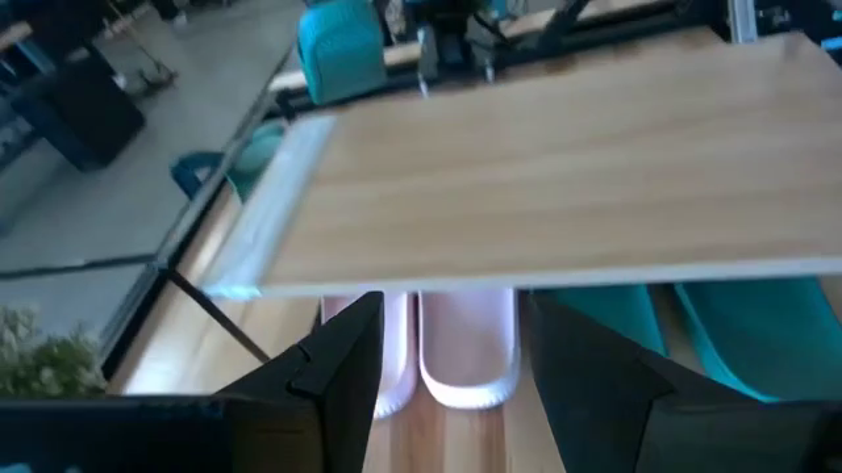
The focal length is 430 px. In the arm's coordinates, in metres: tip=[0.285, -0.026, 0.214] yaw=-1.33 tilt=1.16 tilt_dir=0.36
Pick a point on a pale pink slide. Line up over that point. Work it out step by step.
Pale pink slide: pixel (469, 317)
Going straight down, the gripper lands at: (509, 442)
Gap right in the picture ≈ -0.029 m
Gap up in the picture ≈ 0.146 m
Picture right, in the arm's axes = (cos(yaw), sin(yaw)) = (cos(-1.33), sin(-1.33)) = (0.238, -0.971)
Picture up, in the arm's axes = (-sin(yaw), cos(yaw)) = (0.971, 0.238)
Move = gap right × picture right + gap up × picture up = -0.029 × (0.238, -0.971) + 0.146 × (0.971, 0.238) = (0.135, 0.063) m
Goal = tip + move = (0.285, -0.026) + (0.135, 0.063) = (0.420, 0.037) m
Length of the move = √(0.135² + 0.063²) = 0.149 m
Lined up already (within 0.02 m)? 0.149 ≥ 0.02, so no
